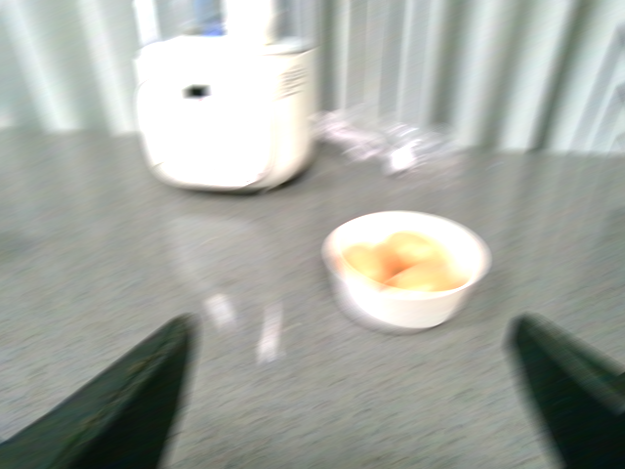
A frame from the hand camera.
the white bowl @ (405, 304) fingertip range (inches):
6.8
